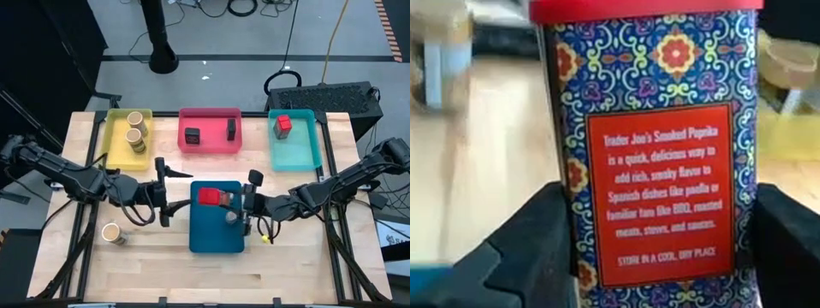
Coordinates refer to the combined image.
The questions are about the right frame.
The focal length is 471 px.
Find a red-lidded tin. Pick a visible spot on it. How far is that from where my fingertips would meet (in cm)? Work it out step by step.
Where the fingertips would meet: at (664, 200), depth: about 10.9 cm
Red-lidded tin: at (650, 154), depth: about 9.1 cm
Ahead = object depth - fingertip depth = 9.1 - 10.9 = -1.8 cm
Right of the fingertips: about -0.4 cm
Down from the fingertips: about -1.2 cm
Total distance = sqrt(ahead^2 + right^2 + down^2) = sqrt((-1.8)^2 + (-0.4)^2 + (-1.2)^2) = 2.2 cm
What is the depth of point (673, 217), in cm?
9.3
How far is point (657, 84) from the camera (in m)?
0.090
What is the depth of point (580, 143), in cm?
9.0
